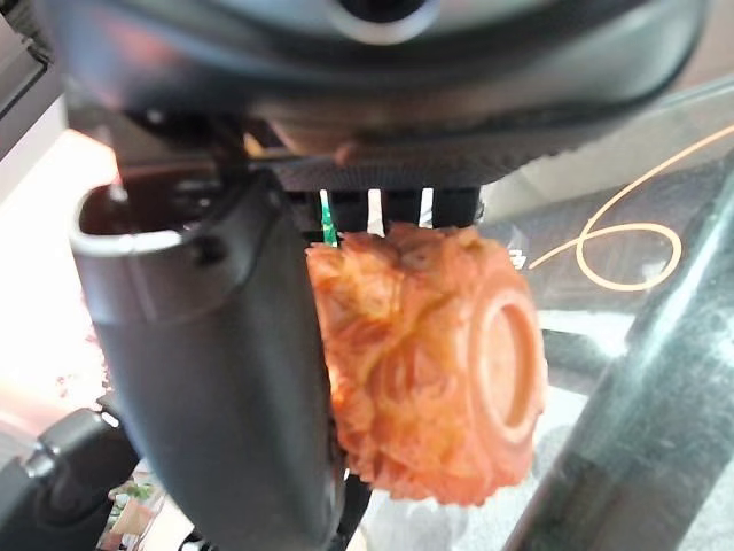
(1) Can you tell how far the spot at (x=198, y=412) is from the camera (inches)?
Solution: 2.2 in
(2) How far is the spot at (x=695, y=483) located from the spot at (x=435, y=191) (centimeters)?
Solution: 18.7 cm
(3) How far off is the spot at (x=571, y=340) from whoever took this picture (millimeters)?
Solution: 255 mm
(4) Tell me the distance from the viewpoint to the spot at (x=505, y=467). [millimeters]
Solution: 86 mm
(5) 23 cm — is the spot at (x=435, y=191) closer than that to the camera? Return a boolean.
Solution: True
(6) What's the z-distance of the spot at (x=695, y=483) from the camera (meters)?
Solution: 0.155 m
